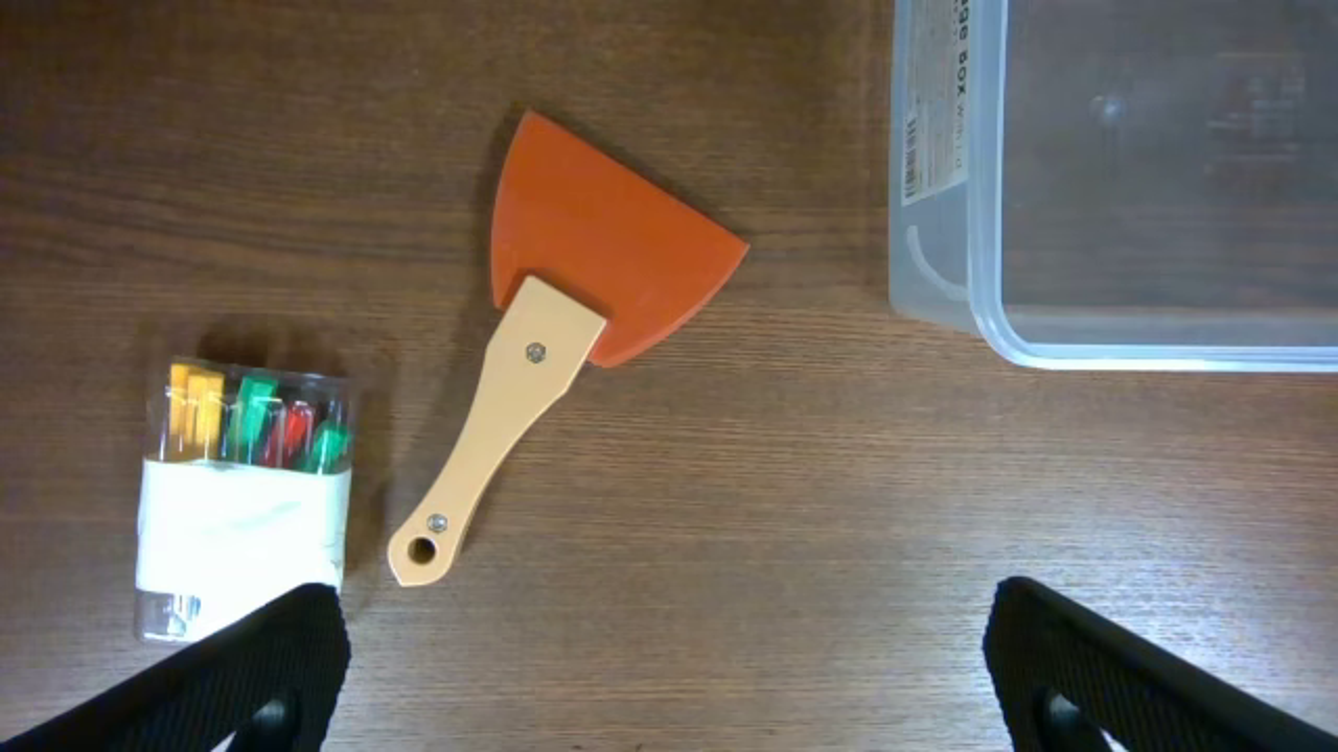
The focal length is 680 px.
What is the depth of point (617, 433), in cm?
27.2
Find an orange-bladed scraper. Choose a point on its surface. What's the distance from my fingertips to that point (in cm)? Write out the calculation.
Where the fingertips would meet: at (663, 617), depth ≈ 9.5 cm
Orange-bladed scraper: at (615, 262), depth ≈ 25.7 cm
Forward = object depth − fingertip depth = 25.7 − 9.5 = 16.2 cm
Right of the fingertips ≈ -2.0 cm
Down from the fingertips ≈ -7.7 cm
Total distance = √(forward² + right² + down²) = √(16.2² + (-2.0)² + (-7.7)²) = 18.0 cm
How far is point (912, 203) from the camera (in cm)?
22.6
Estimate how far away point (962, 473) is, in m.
0.279
